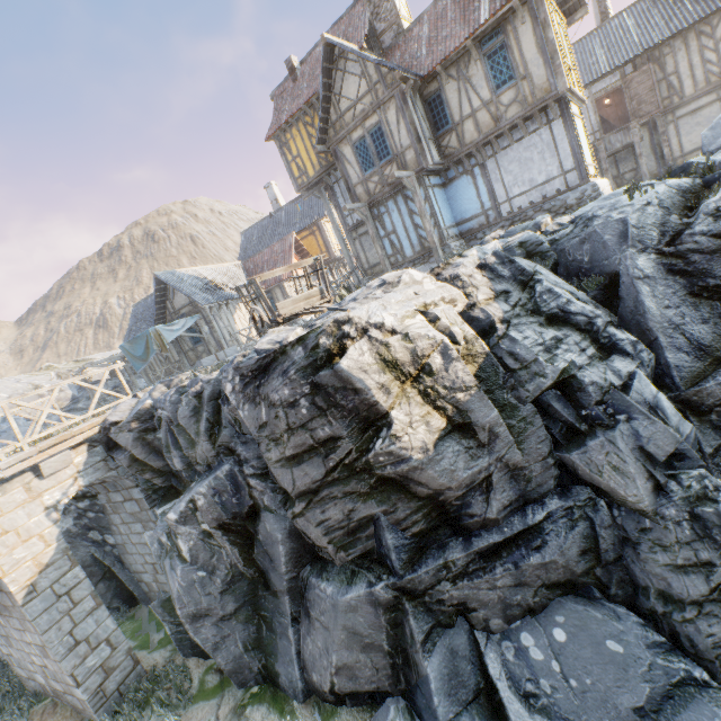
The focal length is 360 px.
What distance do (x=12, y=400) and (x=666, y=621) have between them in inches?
522

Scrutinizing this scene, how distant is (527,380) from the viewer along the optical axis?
617cm

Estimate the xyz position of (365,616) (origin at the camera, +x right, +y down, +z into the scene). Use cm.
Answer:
(9, 455, 640)

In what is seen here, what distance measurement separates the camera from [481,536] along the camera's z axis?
20.7 ft

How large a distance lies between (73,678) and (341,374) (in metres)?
9.28

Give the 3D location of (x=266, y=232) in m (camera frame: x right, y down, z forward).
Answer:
(-8.29, -11.27, 31.77)

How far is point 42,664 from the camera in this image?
8.46 m

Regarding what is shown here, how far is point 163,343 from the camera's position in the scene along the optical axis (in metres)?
19.5

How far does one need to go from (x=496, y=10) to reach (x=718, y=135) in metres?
7.66

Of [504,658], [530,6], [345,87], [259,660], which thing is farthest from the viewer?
[345,87]

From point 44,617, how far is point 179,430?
4.81 m

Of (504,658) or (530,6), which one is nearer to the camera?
(504,658)

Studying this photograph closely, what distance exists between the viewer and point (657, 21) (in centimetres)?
1725

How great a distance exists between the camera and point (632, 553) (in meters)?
5.98

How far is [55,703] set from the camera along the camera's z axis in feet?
29.5

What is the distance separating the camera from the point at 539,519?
6.23m

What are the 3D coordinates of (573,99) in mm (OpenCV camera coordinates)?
(7666, -9365, 12945)

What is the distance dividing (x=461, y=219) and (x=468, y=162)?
215cm

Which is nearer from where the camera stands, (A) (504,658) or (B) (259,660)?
(A) (504,658)

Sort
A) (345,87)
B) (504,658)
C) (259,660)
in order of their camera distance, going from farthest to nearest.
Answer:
(345,87) → (259,660) → (504,658)

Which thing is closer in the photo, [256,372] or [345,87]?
[256,372]

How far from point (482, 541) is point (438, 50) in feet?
53.1

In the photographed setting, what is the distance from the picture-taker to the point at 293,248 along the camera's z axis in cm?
2548
